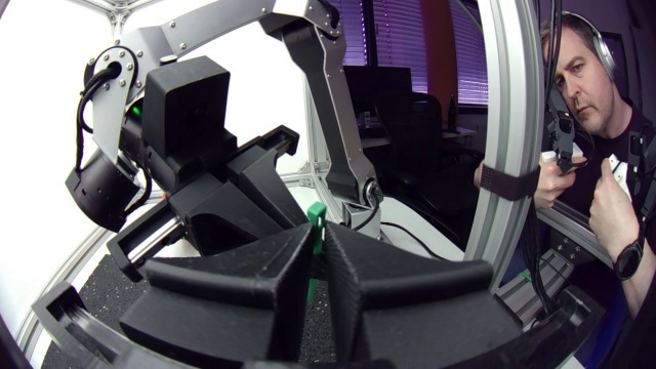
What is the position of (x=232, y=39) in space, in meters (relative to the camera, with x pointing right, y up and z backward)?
(-0.283, 0.419, -0.642)

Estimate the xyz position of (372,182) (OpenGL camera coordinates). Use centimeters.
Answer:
(9.6, -2.8, -40.4)

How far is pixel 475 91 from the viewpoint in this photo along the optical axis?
2.701m

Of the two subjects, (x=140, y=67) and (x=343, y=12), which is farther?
(x=343, y=12)

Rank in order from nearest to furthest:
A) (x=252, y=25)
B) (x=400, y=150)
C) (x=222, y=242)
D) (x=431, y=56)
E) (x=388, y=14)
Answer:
(x=222, y=242) < (x=252, y=25) < (x=400, y=150) < (x=431, y=56) < (x=388, y=14)

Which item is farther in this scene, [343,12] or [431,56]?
[343,12]

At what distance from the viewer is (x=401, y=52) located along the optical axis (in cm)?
242.0

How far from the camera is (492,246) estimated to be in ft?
0.368

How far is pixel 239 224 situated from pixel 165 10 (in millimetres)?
887

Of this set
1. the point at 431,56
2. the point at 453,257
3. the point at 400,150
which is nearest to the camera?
the point at 453,257

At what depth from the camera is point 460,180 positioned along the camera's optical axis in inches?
46.42

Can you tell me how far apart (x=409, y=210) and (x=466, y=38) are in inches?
129.24

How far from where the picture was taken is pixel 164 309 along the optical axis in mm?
30

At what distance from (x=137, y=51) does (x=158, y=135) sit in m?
0.111

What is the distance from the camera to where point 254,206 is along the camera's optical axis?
0.381ft

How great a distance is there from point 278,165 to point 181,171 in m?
0.693

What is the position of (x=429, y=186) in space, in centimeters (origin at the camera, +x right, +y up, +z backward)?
(60.4, -10.2, -115.5)

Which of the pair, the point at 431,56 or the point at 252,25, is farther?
the point at 431,56

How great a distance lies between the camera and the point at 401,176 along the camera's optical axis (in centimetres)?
103.6

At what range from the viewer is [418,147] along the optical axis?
131.0 cm

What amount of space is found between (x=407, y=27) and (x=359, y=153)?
9.078 feet

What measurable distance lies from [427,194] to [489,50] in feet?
3.566

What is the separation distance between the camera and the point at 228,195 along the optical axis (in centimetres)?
11.3
